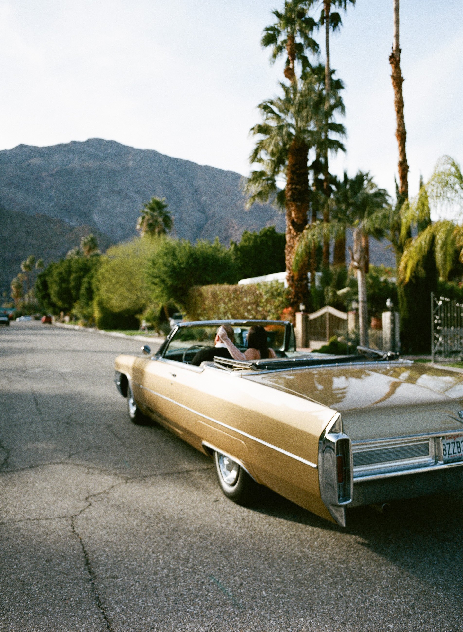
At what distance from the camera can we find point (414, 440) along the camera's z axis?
9.43 feet

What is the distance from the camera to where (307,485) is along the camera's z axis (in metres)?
2.75

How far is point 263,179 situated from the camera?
23.1 m

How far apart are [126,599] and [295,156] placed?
1920 cm

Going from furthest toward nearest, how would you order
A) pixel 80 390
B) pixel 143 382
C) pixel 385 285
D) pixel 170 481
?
pixel 385 285, pixel 80 390, pixel 143 382, pixel 170 481

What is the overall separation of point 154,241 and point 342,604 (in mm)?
37318

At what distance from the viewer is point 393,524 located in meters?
3.34

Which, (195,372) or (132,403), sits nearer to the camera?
(195,372)

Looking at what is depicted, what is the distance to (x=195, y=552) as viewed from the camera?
298 cm

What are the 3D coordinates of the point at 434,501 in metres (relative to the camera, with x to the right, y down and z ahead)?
(1.53, 1.39, 3.74)

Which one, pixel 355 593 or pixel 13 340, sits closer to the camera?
pixel 355 593

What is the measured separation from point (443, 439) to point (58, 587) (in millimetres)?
2292

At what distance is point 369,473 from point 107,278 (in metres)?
37.8

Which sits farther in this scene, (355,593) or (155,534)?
(155,534)

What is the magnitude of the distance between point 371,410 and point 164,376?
8.50 feet

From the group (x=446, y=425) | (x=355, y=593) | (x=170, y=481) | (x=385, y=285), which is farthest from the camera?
(x=385, y=285)

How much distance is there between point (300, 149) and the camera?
778 inches

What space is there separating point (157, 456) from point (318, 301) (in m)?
17.4

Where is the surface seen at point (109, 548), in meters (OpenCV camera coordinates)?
(-0.74, 1.42, 3.04)

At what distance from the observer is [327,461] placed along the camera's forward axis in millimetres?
2613

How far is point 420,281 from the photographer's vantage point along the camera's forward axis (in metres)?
17.0

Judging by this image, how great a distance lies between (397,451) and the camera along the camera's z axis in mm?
2836

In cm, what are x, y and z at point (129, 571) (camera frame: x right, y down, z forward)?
(-57, 142, 276)
